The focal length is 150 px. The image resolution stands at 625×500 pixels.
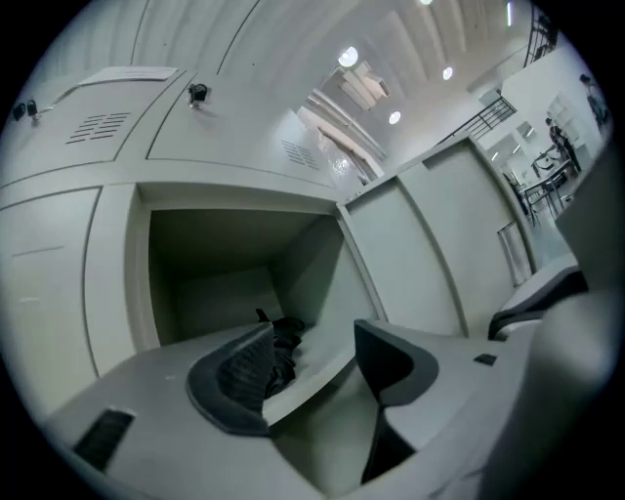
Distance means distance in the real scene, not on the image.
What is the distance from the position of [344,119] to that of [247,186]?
491.7 cm

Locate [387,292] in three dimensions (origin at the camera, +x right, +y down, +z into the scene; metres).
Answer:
(0.113, 0.066, 0.203)

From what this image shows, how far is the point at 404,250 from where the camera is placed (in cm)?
19.1

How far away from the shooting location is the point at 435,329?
0.159 metres

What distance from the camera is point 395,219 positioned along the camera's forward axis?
198mm

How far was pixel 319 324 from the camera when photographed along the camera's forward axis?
14.27 inches

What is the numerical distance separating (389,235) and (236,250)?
28.4 cm

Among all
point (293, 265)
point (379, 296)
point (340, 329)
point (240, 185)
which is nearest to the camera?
point (240, 185)

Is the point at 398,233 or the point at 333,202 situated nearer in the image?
the point at 398,233

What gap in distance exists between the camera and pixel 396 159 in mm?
4323

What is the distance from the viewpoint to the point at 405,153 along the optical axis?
4.053 meters

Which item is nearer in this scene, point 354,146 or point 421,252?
point 421,252

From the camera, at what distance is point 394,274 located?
19.9cm

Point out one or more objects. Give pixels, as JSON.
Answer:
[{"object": "black folded umbrella", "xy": [277, 347]}]

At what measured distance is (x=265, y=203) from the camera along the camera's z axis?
0.528ft

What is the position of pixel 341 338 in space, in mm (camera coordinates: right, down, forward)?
(68, 208, 308)

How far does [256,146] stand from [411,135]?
6.178m

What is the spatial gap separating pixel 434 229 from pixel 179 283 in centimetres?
58.0
